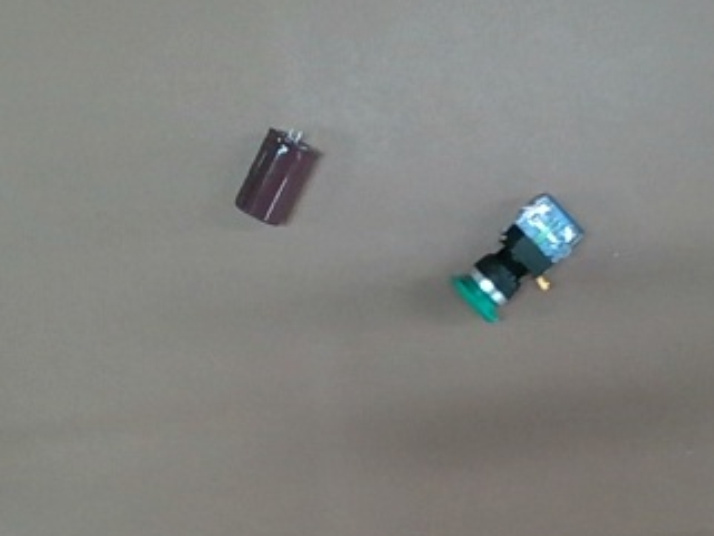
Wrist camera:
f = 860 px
Q: Please tell me the depth of the point at (390,528) as seen from the camera. A rough figure will do.
A: approximately 0.56 m
Q: Find the distance between the point at (599,243) and the camera. A rough figure will do.
A: approximately 0.51 m
Q: Straight-line distance, the point at (272,494) to the point at (172,428)? A rough figure will do.
A: approximately 0.08 m
Q: Please report the distance between the lens and the point at (336,345). A rough figure will do.
A: approximately 0.55 m
Q: What's the length of the vector from the point at (599,243) to the point at (3,183)? A rough figure will do.
A: approximately 0.37 m
Q: Estimate how far from the lens the point at (172,428) is. A rough figure will do.
A: approximately 0.57 m
